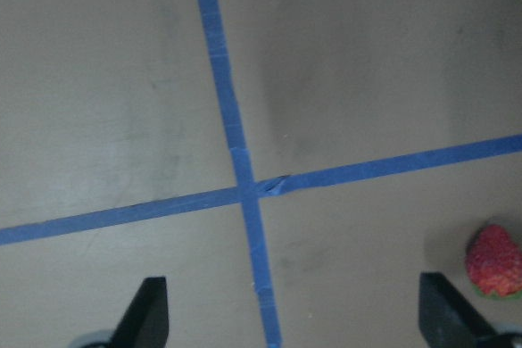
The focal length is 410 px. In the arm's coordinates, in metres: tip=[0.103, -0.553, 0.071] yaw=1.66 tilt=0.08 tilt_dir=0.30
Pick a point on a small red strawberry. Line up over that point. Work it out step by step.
Small red strawberry: at (499, 269)
Where the gripper would land: (279, 211)
Error right in the image ≈ 0.116 m
Error up in the image ≈ -0.028 m
Image right, in the arm's axes = (cos(yaw), sin(yaw)) = (cos(1.66), sin(1.66)) = (-0.089, 0.996)
Image up, in the arm's axes = (-sin(yaw), cos(yaw)) = (-0.996, -0.089)
Move = error right · image right + error up · image up = 0.116 · (-0.089, 0.996) + (-0.028) · (-0.996, -0.089) = (0.018, 0.118) m
Goal = tip + move = (0.103, -0.553) + (0.018, 0.118) = (0.121, -0.435) m
Length of the move = √(0.018² + 0.118²) = 0.119 m
Lined up already (within 0.02 m)? 0.119 ≥ 0.02, so no
